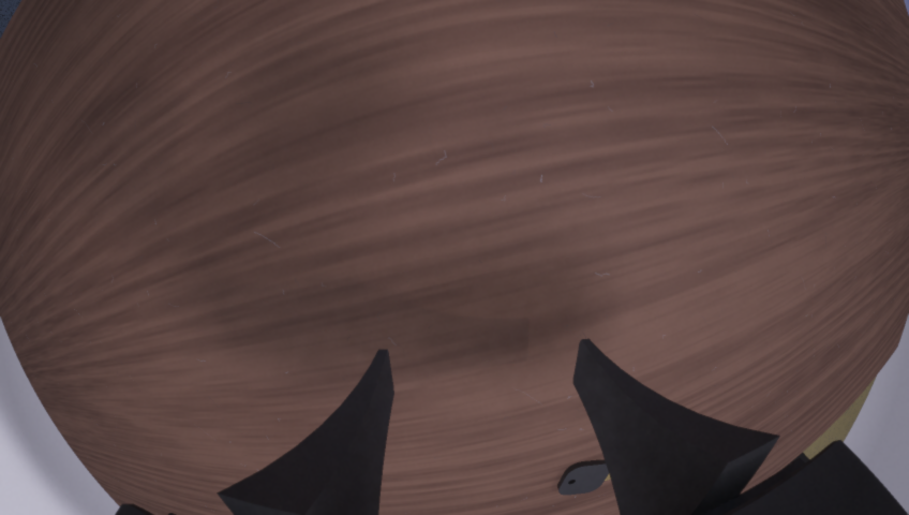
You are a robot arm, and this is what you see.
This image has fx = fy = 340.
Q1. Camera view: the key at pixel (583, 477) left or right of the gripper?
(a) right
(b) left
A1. a

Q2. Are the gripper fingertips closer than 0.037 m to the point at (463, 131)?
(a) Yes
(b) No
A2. b

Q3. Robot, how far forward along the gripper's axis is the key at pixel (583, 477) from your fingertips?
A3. 1.1 cm

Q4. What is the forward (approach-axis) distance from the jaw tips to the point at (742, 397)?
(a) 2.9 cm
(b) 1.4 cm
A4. b

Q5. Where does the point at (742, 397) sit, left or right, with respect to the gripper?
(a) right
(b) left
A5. a

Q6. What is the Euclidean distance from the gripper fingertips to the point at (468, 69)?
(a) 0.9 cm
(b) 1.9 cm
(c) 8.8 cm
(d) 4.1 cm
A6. c

